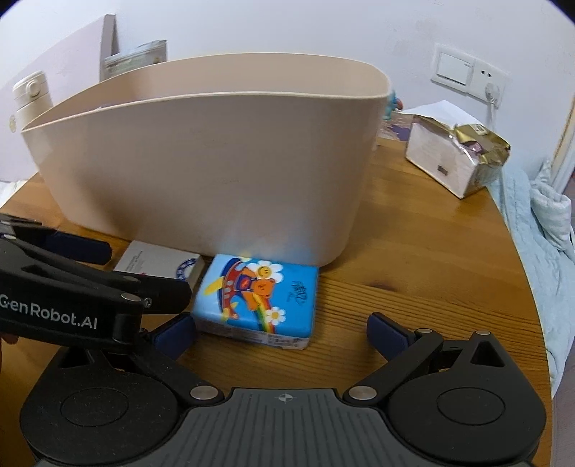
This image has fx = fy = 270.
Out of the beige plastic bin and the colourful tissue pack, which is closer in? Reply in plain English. The beige plastic bin.
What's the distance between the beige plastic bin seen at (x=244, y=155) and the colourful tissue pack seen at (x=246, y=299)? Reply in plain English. Just about 3.1 in.
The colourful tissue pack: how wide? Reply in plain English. Something like 2.6 in.
